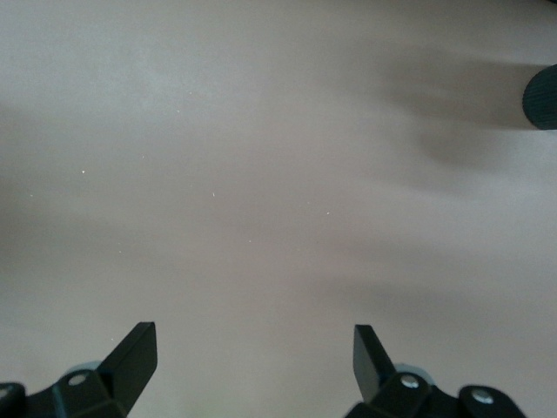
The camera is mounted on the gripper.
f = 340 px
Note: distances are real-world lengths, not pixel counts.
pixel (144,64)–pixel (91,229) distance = 11.3 inches.
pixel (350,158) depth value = 21.3 inches.
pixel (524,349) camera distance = 23.5 inches.
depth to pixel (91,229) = 22.7 inches.
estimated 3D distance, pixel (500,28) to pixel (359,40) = 8.3 inches.
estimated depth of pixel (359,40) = 20.0 inches.
